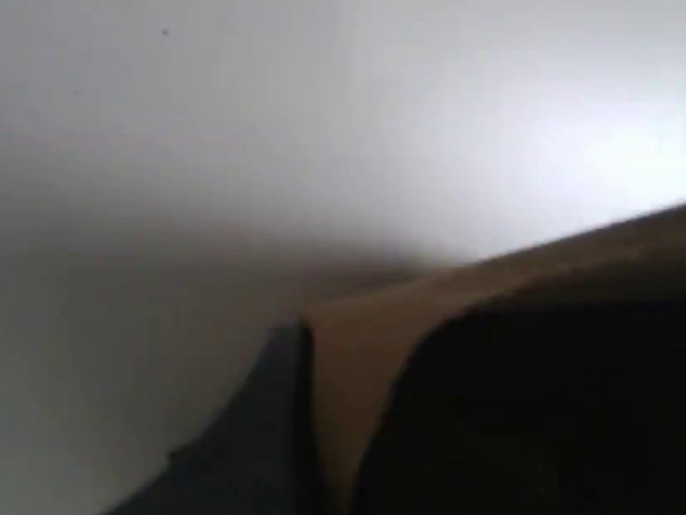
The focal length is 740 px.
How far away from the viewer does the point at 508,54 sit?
305mm

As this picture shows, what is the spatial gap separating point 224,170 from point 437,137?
0.090 meters

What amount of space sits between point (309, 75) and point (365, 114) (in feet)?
0.089

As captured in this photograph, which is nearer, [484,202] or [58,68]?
[58,68]

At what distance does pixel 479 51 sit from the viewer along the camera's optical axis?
29.8 centimetres

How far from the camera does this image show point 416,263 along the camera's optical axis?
0.970 ft

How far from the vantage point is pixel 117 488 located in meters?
0.248

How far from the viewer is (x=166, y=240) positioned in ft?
0.802

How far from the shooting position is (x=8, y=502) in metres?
0.232

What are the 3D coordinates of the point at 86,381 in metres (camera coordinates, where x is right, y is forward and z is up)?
(-0.081, 0.238, -0.039)

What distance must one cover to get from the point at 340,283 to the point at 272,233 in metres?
0.034

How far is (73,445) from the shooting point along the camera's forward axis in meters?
0.239

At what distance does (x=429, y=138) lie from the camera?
291 mm

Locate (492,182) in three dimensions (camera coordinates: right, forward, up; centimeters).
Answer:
(6.2, 31.0, 3.1)

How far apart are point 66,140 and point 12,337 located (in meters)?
0.062

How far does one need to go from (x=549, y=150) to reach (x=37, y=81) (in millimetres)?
208

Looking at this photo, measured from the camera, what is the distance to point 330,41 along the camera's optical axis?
0.264 m

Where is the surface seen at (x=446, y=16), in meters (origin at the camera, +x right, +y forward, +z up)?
(0.041, 0.288, 0.094)

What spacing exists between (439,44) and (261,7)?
76mm
